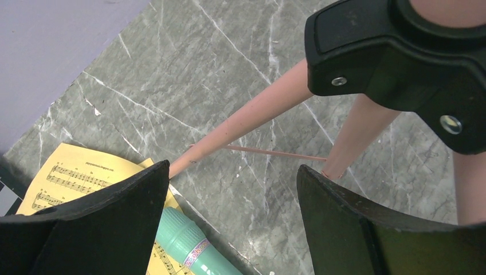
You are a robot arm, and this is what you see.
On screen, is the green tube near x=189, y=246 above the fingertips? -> no
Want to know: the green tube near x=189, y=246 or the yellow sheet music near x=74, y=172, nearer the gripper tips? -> green tube
